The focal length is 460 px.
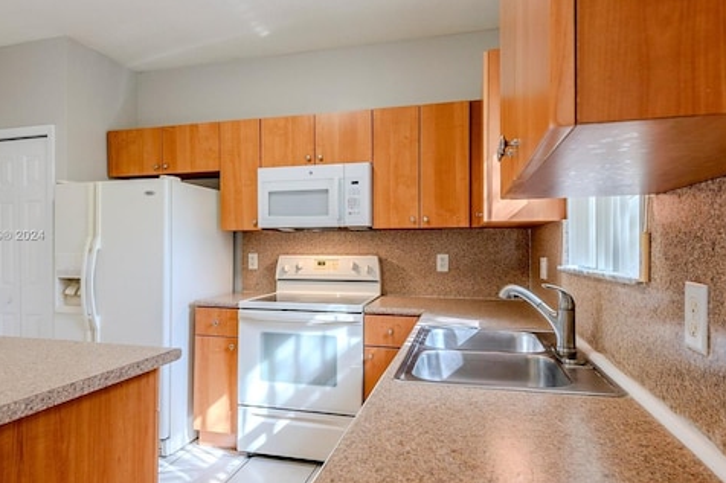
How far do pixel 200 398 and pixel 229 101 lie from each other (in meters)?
2.02

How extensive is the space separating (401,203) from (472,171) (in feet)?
1.40

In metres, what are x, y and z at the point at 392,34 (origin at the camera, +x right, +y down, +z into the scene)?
(0.18, -1.31, 2.88)

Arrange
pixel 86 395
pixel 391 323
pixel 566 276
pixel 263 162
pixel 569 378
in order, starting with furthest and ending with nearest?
1. pixel 263 162
2. pixel 391 323
3. pixel 566 276
4. pixel 569 378
5. pixel 86 395

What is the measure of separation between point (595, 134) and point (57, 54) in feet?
11.2

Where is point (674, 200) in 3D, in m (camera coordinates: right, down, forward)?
(0.59, -0.08, 0.90)

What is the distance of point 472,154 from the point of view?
2587 mm

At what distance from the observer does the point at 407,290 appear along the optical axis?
2.96 metres

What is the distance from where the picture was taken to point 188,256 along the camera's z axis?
2.68 metres

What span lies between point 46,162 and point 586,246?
10.1 ft

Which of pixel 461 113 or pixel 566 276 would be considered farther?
pixel 461 113

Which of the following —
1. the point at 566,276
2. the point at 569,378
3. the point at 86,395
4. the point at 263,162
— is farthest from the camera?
the point at 263,162

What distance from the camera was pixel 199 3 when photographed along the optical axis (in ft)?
8.05

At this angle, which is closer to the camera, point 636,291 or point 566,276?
point 636,291

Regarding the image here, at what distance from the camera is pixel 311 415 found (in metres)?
2.46

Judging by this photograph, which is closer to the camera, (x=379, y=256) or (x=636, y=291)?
(x=636, y=291)

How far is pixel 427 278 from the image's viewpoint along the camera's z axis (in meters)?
2.93

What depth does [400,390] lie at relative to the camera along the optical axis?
41.9 inches

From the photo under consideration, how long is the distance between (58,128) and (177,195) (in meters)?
0.99

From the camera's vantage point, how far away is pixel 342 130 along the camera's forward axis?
2718mm

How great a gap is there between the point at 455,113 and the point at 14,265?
2.95m

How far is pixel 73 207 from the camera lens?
8.74 ft

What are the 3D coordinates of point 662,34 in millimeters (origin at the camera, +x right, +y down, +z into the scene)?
(240, -168, 381)
